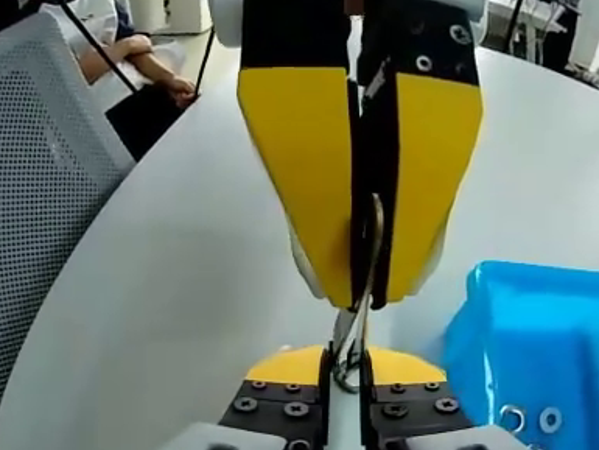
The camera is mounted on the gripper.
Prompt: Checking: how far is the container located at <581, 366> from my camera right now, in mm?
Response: 127 millimetres

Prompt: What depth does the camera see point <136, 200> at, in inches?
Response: 9 inches

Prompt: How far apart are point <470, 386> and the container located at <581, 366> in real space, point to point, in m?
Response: 0.10 metres

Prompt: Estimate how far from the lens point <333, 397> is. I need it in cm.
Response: 14 centimetres

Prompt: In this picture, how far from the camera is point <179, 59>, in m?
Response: 0.88 metres

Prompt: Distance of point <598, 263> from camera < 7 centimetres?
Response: no

